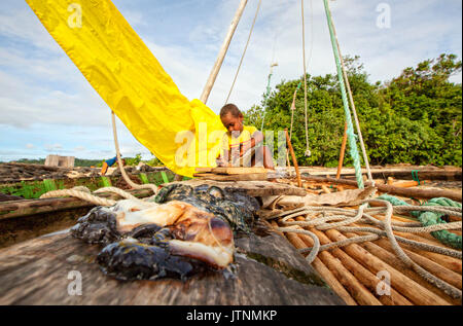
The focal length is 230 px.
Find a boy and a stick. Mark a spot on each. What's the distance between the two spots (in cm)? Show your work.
Boy: at (242, 142), depth ≈ 215.5 cm
Stick: at (360, 272), depth ≈ 81.2 cm
Difference in the image plane ≈ 67.3 cm
Depth difference = 215.5 - 81.2 = 134.3 cm
Straight-line distance = sqrt(difference in the image plane^2 + depth difference^2) = sqrt(67.3^2 + 134.3^2) = 150.2 cm
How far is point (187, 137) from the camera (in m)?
1.935
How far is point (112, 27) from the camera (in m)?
1.504
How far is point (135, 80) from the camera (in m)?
1.596
